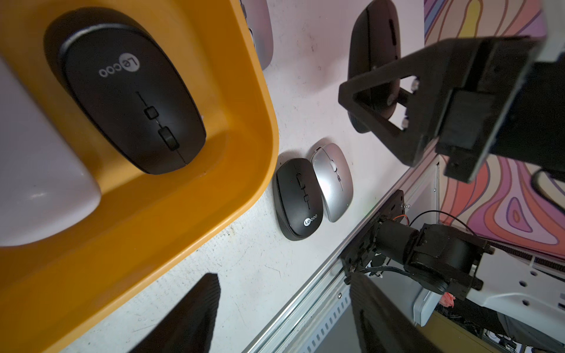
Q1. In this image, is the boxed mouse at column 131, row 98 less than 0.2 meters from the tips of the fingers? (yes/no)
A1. Yes

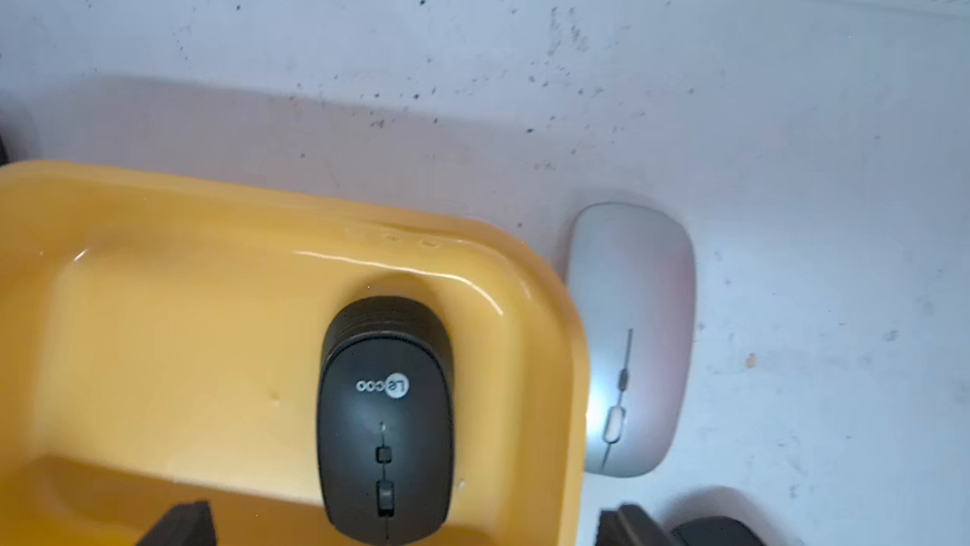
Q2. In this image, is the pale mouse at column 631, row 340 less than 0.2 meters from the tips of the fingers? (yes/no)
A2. Yes

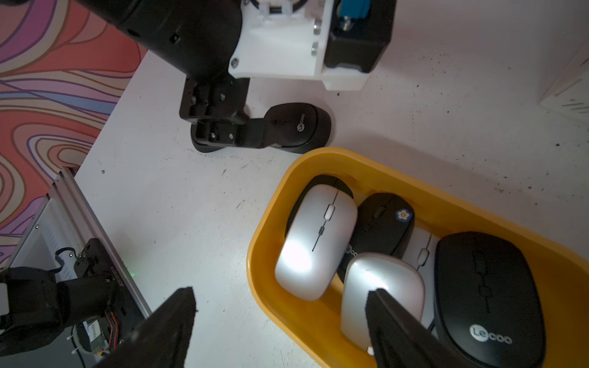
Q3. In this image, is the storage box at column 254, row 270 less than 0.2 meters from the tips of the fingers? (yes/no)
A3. Yes

